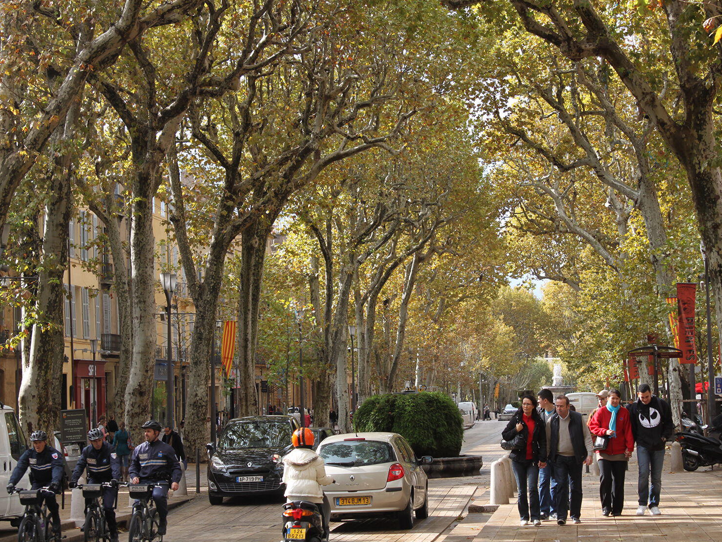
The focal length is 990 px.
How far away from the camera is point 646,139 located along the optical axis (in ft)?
79.6

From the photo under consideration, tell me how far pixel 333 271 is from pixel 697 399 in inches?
607

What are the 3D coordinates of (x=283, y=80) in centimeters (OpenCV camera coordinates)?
(-223, -552, 2878)

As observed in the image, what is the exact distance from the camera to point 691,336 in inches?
992

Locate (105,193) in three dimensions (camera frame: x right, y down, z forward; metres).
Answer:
(-5.69, -1.72, 22.16)

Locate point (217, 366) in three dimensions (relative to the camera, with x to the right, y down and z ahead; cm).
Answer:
(-839, 559, 5803)

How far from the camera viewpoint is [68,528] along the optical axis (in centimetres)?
1509

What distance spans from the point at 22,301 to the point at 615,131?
20.9 m

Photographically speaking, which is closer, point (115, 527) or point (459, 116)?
point (115, 527)

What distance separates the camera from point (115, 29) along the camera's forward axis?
14885 millimetres

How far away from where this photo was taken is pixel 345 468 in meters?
14.3

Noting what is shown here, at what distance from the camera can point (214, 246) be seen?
24.2m

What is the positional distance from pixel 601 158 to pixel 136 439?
1597 cm

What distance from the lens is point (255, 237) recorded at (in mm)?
27517

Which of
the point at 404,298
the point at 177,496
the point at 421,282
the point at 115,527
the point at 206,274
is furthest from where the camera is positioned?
the point at 421,282

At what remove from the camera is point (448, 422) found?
2493 centimetres

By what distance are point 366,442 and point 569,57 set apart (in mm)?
6798

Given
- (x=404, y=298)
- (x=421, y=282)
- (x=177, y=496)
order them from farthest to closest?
(x=421, y=282), (x=404, y=298), (x=177, y=496)

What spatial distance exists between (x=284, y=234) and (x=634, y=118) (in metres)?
13.0

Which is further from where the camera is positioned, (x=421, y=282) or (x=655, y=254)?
(x=421, y=282)

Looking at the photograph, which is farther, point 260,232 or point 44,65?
point 260,232

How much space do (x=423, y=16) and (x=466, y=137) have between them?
16.1 m

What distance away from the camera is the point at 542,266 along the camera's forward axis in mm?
52713
